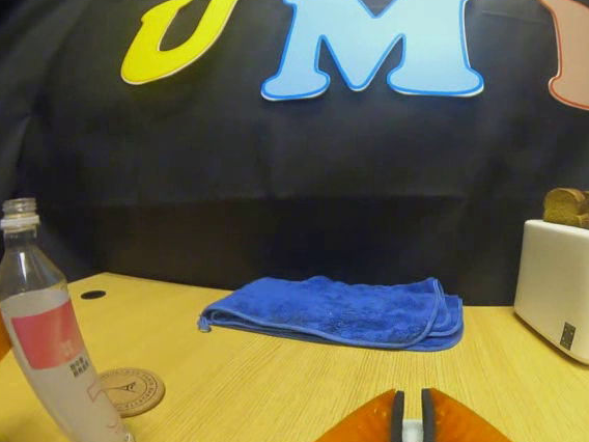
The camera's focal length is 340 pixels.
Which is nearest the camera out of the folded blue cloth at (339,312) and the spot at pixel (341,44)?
the folded blue cloth at (339,312)
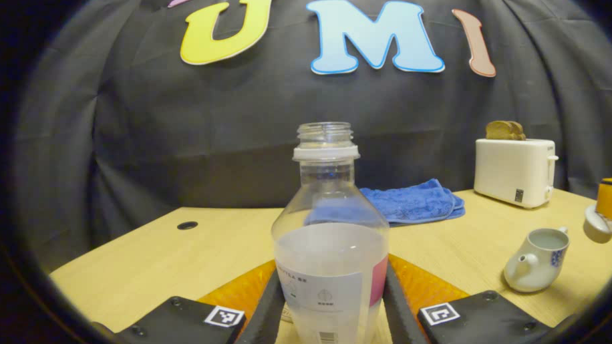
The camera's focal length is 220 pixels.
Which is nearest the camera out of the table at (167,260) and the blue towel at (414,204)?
the table
